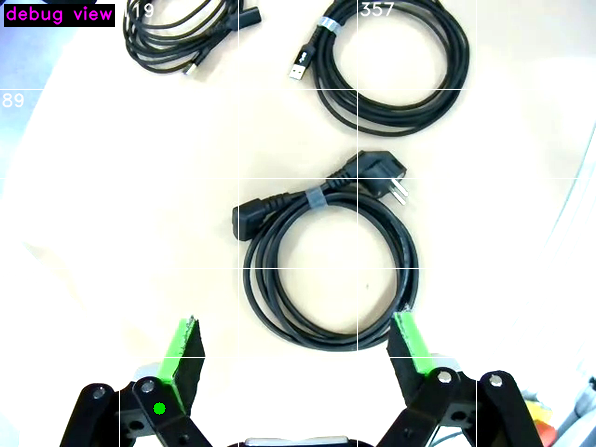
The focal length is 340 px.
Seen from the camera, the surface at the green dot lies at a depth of 82 millimeters.
